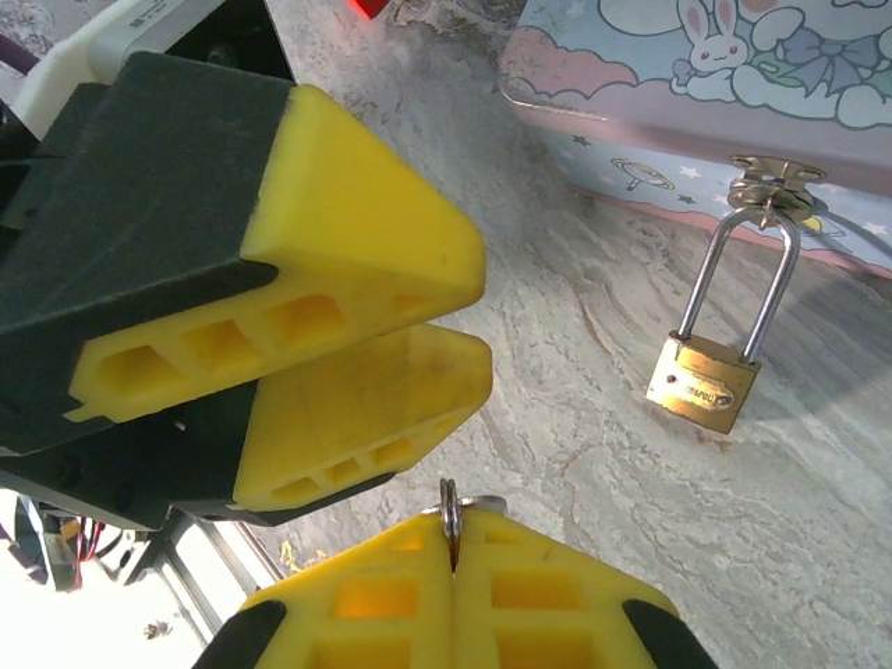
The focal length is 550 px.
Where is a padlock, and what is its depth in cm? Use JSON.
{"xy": [701, 382], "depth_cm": 18.0}
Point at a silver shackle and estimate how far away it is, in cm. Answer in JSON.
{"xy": [757, 215], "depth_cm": 16.1}
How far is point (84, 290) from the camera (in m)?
0.065
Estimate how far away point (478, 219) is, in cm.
25.4
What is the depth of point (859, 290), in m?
0.180
